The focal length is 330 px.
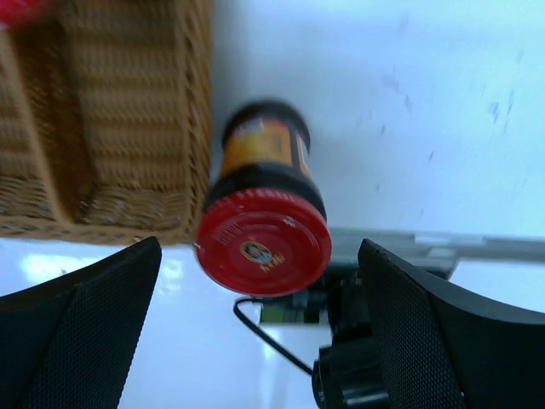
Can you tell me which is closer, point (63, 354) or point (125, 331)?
point (63, 354)

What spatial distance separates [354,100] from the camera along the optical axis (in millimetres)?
250

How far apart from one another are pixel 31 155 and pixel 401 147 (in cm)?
30.3

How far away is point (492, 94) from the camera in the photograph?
247mm

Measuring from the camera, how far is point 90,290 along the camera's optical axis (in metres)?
0.094

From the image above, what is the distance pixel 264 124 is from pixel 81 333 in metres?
0.154

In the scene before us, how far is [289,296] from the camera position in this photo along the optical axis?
38.3cm

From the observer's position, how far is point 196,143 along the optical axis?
207 mm

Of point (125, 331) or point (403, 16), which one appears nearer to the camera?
point (125, 331)

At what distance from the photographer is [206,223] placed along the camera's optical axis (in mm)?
151

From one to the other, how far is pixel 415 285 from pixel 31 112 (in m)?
0.223

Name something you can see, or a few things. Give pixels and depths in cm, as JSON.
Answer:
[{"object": "jar", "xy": [263, 239], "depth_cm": 15.3}]

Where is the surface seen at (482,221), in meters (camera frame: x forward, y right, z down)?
(0.322, 0.205, 0.011)

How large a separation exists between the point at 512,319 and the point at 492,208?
29.9cm

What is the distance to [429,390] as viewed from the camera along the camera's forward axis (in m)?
0.083

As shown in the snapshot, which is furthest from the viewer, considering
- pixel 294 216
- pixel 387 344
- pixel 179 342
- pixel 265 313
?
pixel 179 342

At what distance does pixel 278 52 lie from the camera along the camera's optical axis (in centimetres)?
22.9

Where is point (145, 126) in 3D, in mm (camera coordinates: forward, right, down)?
(253, -97, -63)
